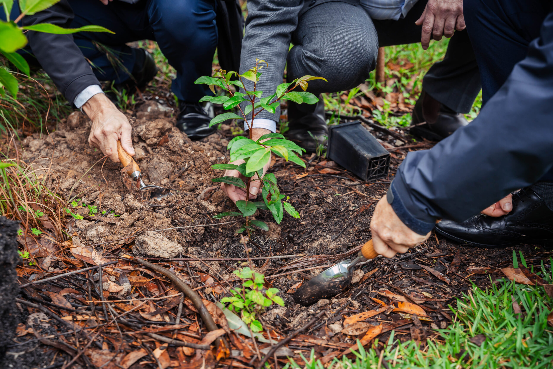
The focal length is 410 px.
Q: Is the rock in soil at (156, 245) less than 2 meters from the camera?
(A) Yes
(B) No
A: (A)
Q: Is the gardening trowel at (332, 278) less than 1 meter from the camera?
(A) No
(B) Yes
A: (B)
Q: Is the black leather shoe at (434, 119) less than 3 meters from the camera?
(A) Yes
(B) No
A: (A)
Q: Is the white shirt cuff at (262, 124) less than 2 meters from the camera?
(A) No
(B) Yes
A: (B)
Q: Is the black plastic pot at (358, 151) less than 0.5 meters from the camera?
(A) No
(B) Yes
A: (A)
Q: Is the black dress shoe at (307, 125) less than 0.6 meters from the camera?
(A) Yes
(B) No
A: (B)
